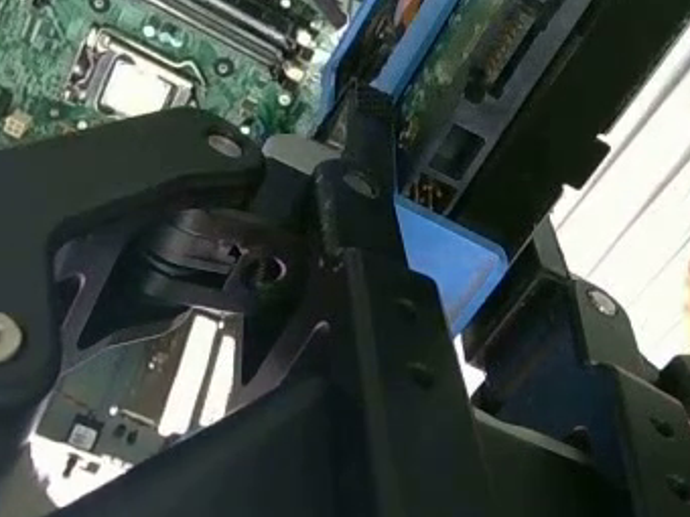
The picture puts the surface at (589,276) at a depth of 21.6 inches.
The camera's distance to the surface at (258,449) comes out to 3.1 inches.
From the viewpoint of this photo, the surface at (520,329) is 5.3 inches away.
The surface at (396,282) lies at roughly 3.8 inches from the camera.
